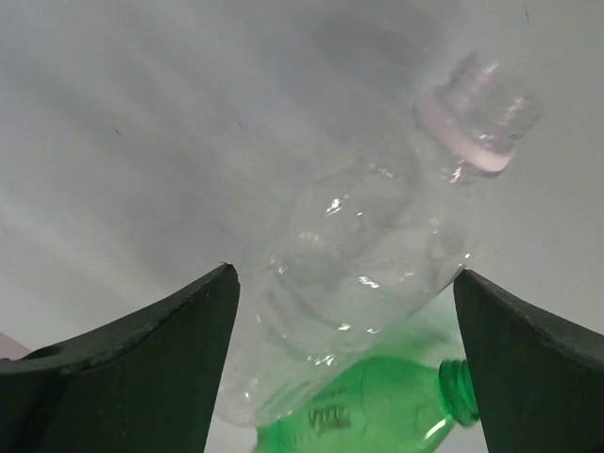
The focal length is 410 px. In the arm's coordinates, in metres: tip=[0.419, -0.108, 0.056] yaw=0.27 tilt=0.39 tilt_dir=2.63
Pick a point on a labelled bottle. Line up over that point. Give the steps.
Labelled bottle: pixel (377, 236)
Going straight down, the gripper lands at: (370, 211)
Error right in the picture ≈ 0.004 m
Error up in the picture ≈ -0.013 m
Picture right, in the arm's axes = (cos(yaw), sin(yaw)) = (cos(0.27), sin(0.27)) = (0.964, 0.267)
Picture up, in the arm's axes = (-sin(yaw), cos(yaw)) = (-0.267, 0.964)
Move = error right × picture right + error up × picture up = 0.004 × (0.964, 0.267) + (-0.013) × (-0.267, 0.964) = (0.007, -0.011) m
Target = tip + move = (0.419, -0.108) + (0.007, -0.011) = (0.426, -0.119) m
Distance to move = √(0.007² + (-0.011)²) = 0.013 m
Lined up already (within 0.02 m)? 0.013 < 0.02, so yes
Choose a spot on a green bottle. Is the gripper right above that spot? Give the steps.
Green bottle: pixel (389, 410)
Going straight down, the gripper lands at: (370, 211)
Error right in the picture ≈ 0.021 m
Error up in the picture ≈ -0.094 m
Picture right, in the arm's axes = (cos(yaw), sin(yaw)) = (cos(0.27), sin(0.27)) = (0.964, 0.267)
Picture up, in the arm's axes = (-sin(yaw), cos(yaw)) = (-0.267, 0.964)
Move = error right × picture right + error up × picture up = 0.021 × (0.964, 0.267) + (-0.094) × (-0.267, 0.964) = (0.045, -0.085) m
Target = tip + move = (0.419, -0.108) + (0.045, -0.085) = (0.464, -0.193) m
Distance to move = √(0.045² + (-0.085)²) = 0.096 m
Lined up (within 0.02 m)? 0.096 ≥ 0.02, so no
